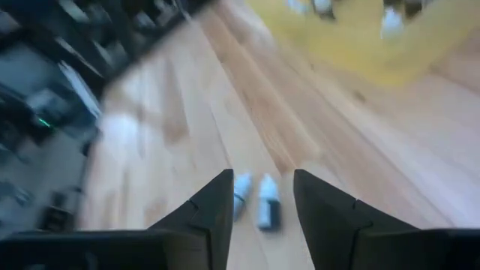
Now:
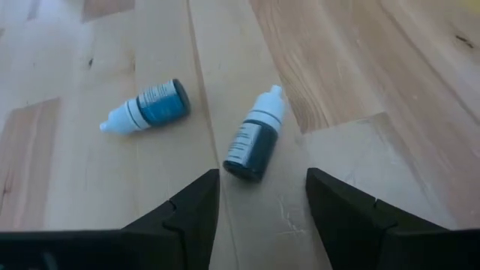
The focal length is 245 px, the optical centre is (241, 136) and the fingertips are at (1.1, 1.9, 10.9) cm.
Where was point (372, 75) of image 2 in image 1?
[314, 134]
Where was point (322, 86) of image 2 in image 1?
[287, 146]
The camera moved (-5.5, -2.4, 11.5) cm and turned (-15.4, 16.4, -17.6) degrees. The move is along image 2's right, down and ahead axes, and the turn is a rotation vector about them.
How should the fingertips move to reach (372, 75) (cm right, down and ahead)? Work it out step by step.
Match in image 1: (314, 134)
Lens distortion: small
With the camera's turn undone = (314, 134) rotated by (15.4, -16.4, 17.6) degrees = (251, 80)
Disparity in x = 251 - 372 = -121 px
Pixels from centre = 251 - 241 = 10 px
Depth = (focal length * move right - pixels from centre * move ahead) / disparity = (245 * (-5.5) - 10 * 11.5) / (-121) = (-1347.5 - 115) / (-121) = -1462.5 / (-121) = 12.1 cm
Right of the camera = (x - centre x) * depth / focal length = (372 - 241) * 12.1 / 245 = 6.5 cm
Down from the camera = (y - centre y) * depth / focal length = (75 - 136) * 12.1 / 245 = -3.0 cm
From the fingertips = (right, down, depth) - fingertips = (6.5, -3.0, 12.1) - (1.1, 1.9, 10.9) = (5.4, -4.9, 1.2) cm
Between the fingers? no
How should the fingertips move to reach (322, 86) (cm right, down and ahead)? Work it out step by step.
Match in image 1: (287, 146)
Lens distortion: small
With the camera's turn undone = (287, 146) rotated by (15.4, -16.4, 17.6) degrees = (222, 83)
Disparity in x = 222 - 322 = -100 px
Pixels from centre = 222 - 241 = -19 px
Depth = (focal length * move right - pixels from centre * move ahead) / disparity = (245 * (-5.5) - (-19) * 11.5) / (-100) = (-1347.5 - (-218.5)) / (-100) = -1129 / (-100) = 11.3 cm
Right of the camera = (x - centre x) * depth / focal length = (322 - 241) * 11.3 / 245 = 3.7 cm
Down from the camera = (y - centre y) * depth / focal length = (86 - 136) * 11.3 / 245 = -2.3 cm
From the fingertips = (right, down, depth) - fingertips = (3.7, -2.3, 11.3) - (1.1, 1.9, 10.9) = (2.6, -4.2, 0.4) cm
Between the fingers? no
